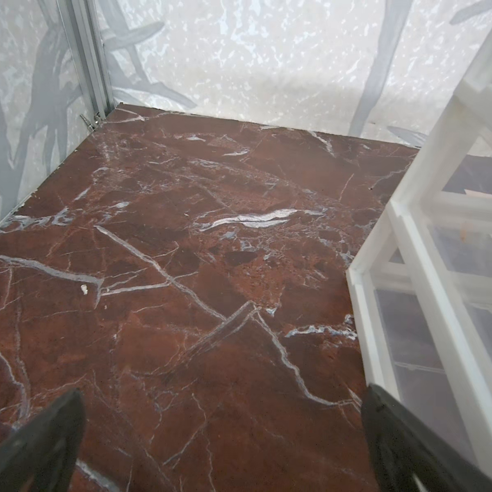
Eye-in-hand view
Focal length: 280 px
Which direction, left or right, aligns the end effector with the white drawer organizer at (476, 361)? right
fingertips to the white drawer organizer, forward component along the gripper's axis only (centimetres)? 1.6 cm
